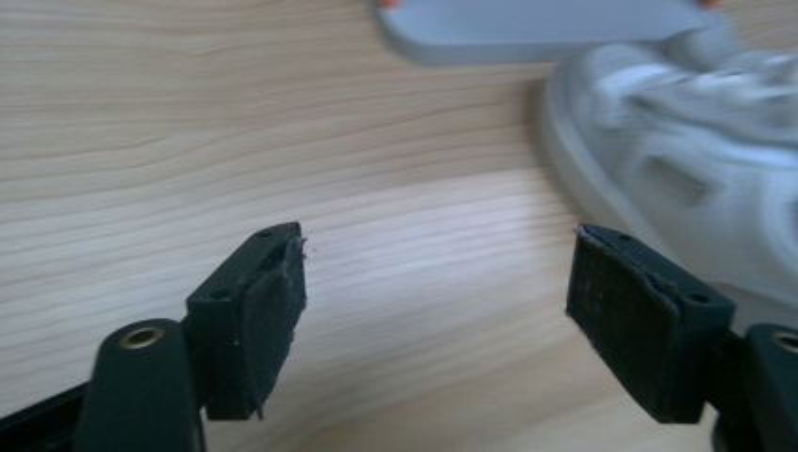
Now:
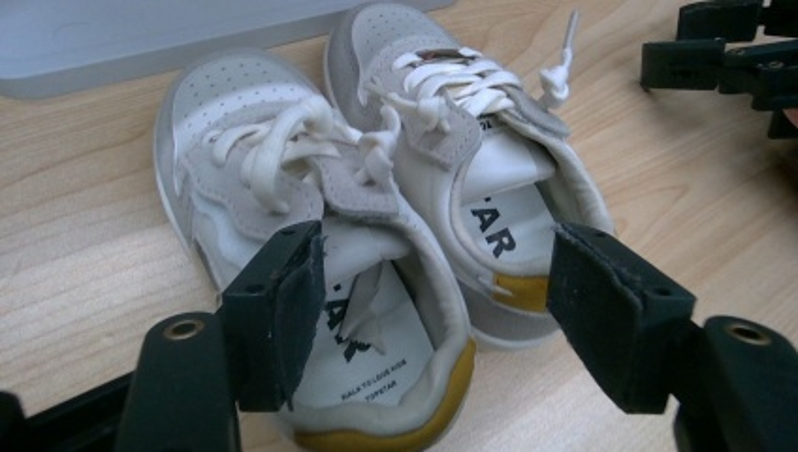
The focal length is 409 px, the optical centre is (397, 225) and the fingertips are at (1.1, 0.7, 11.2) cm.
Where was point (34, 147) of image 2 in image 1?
[430, 96]
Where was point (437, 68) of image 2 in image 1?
out of view
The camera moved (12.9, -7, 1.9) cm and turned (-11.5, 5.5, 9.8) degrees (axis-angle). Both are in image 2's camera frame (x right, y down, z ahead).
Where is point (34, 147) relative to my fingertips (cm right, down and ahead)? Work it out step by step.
Match in image 1: (430, 96)
Lens distortion: small
Without the rotation = (430, 96) rotated by (11.5, -5.5, -9.8) degrees = (360, -2)
Disparity in x = 360 - 34 = 326 px
Pixels from centre = 360 - 397 = -37 px
Depth = (focal length × move right - pixels from centre × move ahead) / disparity = (409 × 12.9 - (-37) × 1.9) / 326 = (5276.1 - (-70.3)) / 326 = 5346.4 / 326 = 16.4 cm
Right of the camera = (x - centre x) × depth / focal length = (34 - 397) × 16.4 / 409 = -14.6 cm
Down from the camera = (y - centre y) × depth / focal length = (147 - 225) × 16.4 / 409 = -3.1 cm
From the fingertips = (right, down, depth) - fingertips = (-14.6, -3.1, 16.4) - (1.1, 0.7, 11.2) = (-15.7, -3.8, 5.2) cm
Would closing now pinch that exact spot? no
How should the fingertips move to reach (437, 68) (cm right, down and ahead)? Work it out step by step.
Match in image 1: out of view, so can't triangulate
Estimated depth ≈ 13.9 cm
Right of the camera = (x - centre x) × depth / focal length = (437 - 397) × 13.9 / 409 = 1.4 cm
Down from the camera = (y - centre y) × depth / focal length = (68 - 225) × 13.9 / 409 = -5.3 cm
From the fingertips = (right, down, depth) - fingertips = (1.4, -5.3, 13.9) - (1.1, 0.7, 11.2) = (0.3, -6.0, 2.7) cm
Would closing now pinch that exact spot? no
